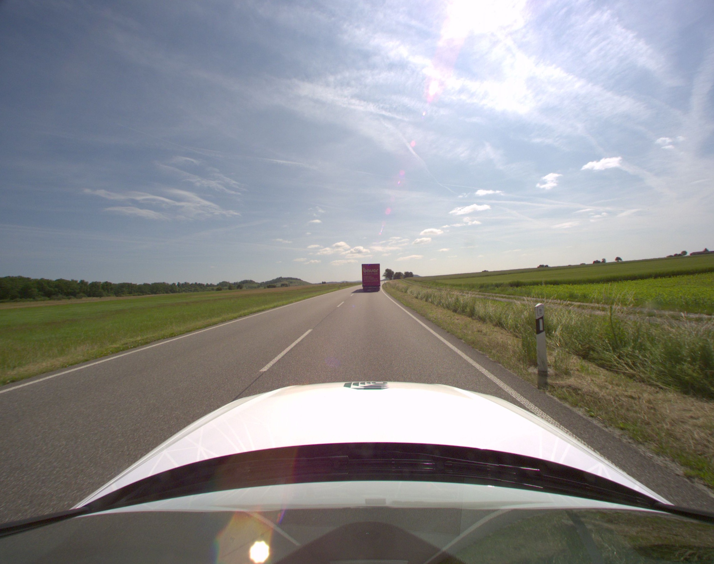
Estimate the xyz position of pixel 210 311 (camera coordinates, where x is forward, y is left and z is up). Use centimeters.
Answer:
(2767, 1566, -318)

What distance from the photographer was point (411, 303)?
17270mm

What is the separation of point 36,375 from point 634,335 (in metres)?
10.6

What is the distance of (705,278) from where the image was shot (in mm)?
23734

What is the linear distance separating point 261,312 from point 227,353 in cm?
883

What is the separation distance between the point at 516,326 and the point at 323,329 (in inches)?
228

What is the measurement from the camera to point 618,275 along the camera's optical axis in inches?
1078

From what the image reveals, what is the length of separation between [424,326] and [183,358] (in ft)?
22.0

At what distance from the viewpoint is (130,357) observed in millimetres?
5776

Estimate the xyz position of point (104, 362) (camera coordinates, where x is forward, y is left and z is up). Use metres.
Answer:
(5.49, 5.29, -1.66)

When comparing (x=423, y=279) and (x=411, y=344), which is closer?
(x=411, y=344)

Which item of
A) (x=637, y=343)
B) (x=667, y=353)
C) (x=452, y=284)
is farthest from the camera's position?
(x=452, y=284)

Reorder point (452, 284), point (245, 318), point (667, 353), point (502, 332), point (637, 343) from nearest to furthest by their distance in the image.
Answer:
point (667, 353)
point (637, 343)
point (502, 332)
point (245, 318)
point (452, 284)

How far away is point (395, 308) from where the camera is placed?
15.1 meters

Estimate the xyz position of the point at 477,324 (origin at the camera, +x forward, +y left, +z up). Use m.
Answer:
(8.99, -3.89, -1.45)

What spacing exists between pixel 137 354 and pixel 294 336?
3.54 m

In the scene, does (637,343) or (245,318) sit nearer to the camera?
(637,343)

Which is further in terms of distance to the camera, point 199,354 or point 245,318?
point 245,318

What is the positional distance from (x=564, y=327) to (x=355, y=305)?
11.9 m

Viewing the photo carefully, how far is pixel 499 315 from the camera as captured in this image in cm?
894

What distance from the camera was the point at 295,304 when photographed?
19.5m

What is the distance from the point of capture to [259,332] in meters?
8.28

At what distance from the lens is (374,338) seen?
283 inches
